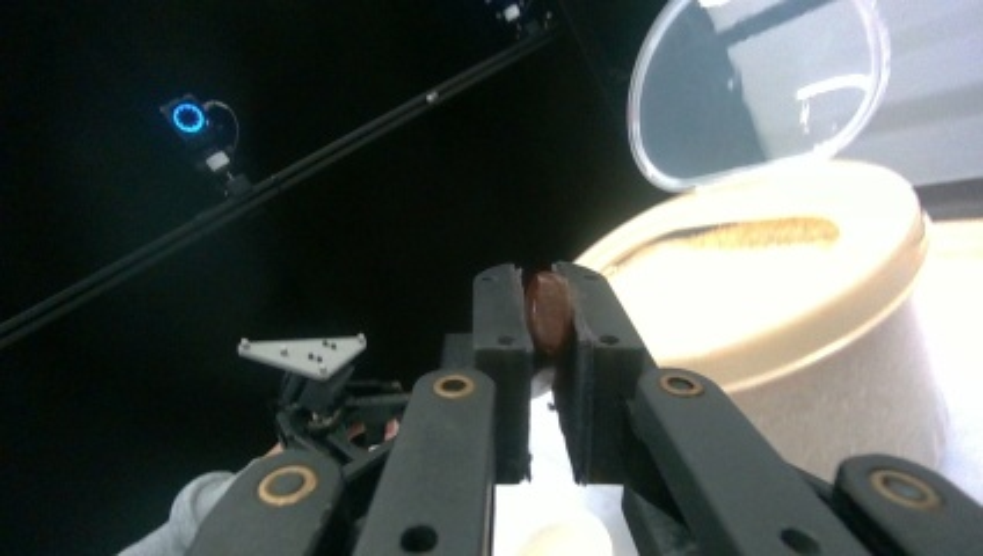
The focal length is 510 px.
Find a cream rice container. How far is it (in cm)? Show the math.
Pixel: (763, 269)
Edges: (582, 256), (926, 223)
Size in pixels = √((926 − 582)² + (256 − 223)²) = 346 px
Physical size ≈ 19.3 cm
Distance = focal length × physical size / size in pixels = 510 × 19.3 / 346 = 28.4 cm
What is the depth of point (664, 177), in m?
0.357
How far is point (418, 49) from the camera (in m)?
1.230
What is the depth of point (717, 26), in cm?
30.7
